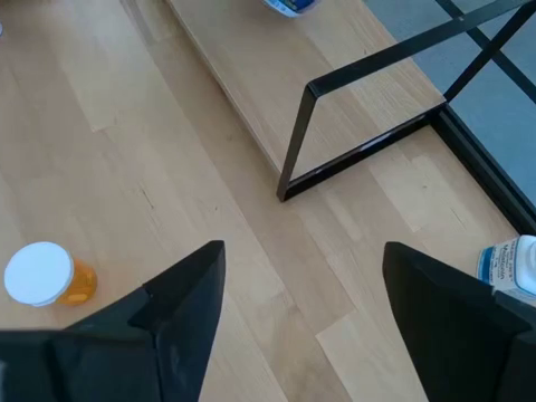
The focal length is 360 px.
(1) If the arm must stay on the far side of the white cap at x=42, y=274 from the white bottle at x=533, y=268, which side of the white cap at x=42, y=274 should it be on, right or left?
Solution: left
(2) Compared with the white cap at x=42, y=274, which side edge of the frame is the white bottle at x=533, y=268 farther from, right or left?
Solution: left
